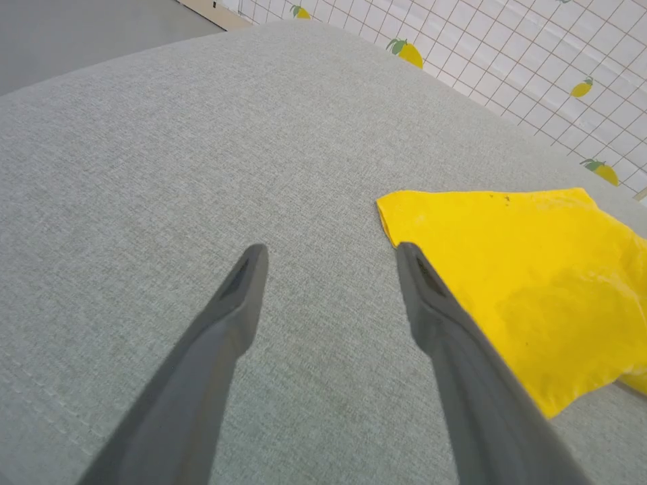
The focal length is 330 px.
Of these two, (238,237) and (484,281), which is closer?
(238,237)

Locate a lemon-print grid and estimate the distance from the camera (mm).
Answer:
(563,67), 712 mm

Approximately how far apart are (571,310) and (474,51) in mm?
818

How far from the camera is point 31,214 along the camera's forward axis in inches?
5.93

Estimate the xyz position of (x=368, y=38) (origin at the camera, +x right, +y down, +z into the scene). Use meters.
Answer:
(0.121, -0.549, 0.852)

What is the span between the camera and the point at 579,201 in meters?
0.25

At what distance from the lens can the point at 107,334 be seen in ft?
0.44

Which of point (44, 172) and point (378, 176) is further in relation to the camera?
point (378, 176)

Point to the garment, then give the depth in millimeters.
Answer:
[530, 283], 198 millimeters

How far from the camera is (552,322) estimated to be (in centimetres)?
17.6

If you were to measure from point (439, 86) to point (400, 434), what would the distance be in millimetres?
376

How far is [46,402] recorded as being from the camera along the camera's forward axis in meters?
0.12

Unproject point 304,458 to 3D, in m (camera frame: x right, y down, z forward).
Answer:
(-0.007, 0.085, 0.131)

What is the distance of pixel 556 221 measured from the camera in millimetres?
234

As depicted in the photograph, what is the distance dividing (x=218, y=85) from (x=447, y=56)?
0.77 meters

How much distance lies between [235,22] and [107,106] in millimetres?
1012

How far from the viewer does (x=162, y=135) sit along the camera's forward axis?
19.5 centimetres

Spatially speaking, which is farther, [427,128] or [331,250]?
[427,128]

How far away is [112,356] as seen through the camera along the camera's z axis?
13.0 cm
